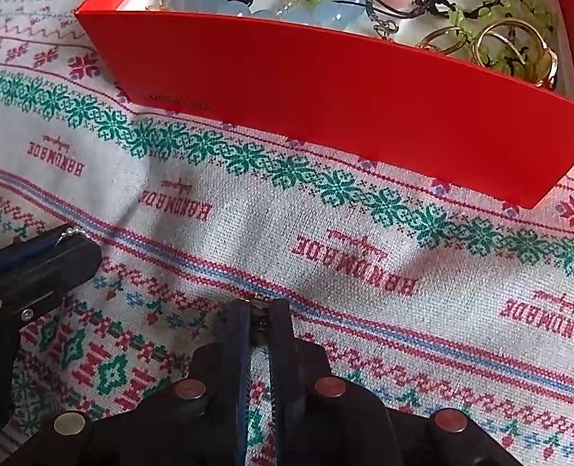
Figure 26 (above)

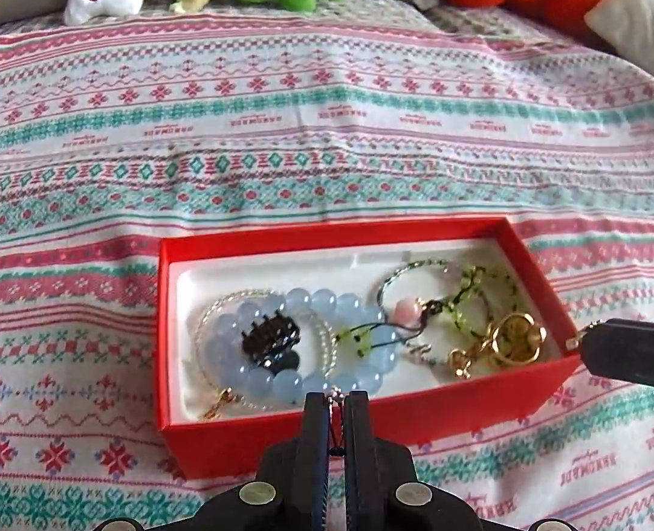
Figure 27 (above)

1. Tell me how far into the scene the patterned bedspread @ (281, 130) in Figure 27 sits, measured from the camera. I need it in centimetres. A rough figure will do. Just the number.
34
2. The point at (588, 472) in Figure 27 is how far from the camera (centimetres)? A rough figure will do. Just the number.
18
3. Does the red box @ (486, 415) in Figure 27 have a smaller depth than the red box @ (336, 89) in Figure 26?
No.
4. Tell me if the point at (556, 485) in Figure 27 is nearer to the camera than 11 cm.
No.
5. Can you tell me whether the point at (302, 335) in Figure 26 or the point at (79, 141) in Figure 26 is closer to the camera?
point at (302, 335) in Figure 26
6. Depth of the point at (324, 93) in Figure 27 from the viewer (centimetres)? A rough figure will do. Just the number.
37
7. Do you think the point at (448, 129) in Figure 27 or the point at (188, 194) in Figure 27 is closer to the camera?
point at (188, 194) in Figure 27
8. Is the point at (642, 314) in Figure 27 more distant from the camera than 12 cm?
Yes.
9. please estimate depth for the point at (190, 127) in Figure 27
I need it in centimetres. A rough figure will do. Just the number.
34
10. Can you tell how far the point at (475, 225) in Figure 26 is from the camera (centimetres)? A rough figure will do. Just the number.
12
